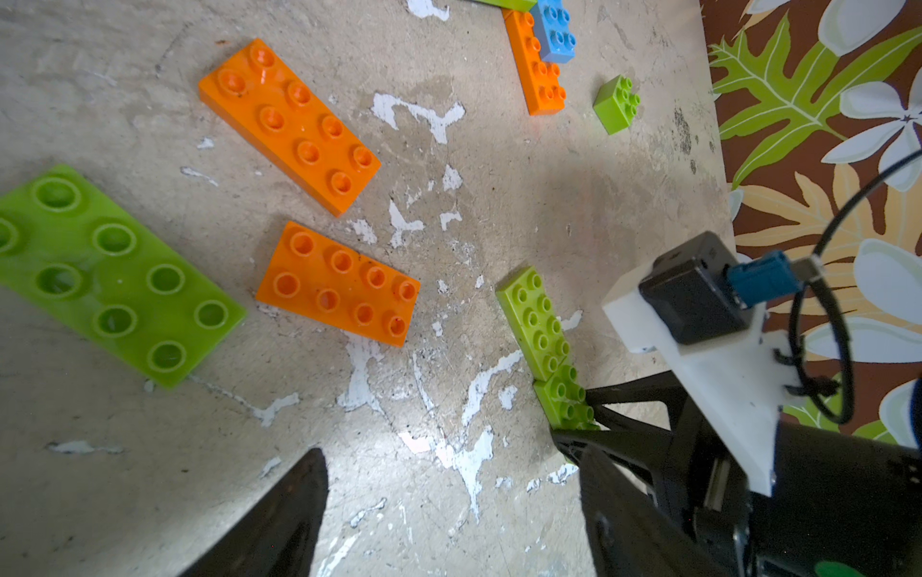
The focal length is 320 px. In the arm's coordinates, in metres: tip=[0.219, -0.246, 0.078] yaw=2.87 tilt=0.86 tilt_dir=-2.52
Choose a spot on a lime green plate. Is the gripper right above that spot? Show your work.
Lime green plate: pixel (109, 275)
Going straight down, the gripper lands at: (370, 420)
Gap right in the image ≈ -0.089 m
Gap up in the image ≈ 0.053 m
Image right, in the arm's axes = (cos(yaw), sin(yaw)) = (cos(2.87), sin(2.87)) = (-0.963, 0.268)
Image up, in the arm's axes = (-sin(yaw), cos(yaw)) = (-0.268, -0.963)
Move = gap right · image right + gap up · image up = -0.089 · (-0.963, 0.268) + 0.053 · (-0.268, -0.963) = (0.072, -0.075) m
Target = tip + move = (0.219, -0.246) + (0.072, -0.075) = (0.291, -0.321) m
Length of the move = √(0.072² + (-0.075)²) = 0.104 m
Lined up (within 0.02 m)? 0.104 ≥ 0.02, so no
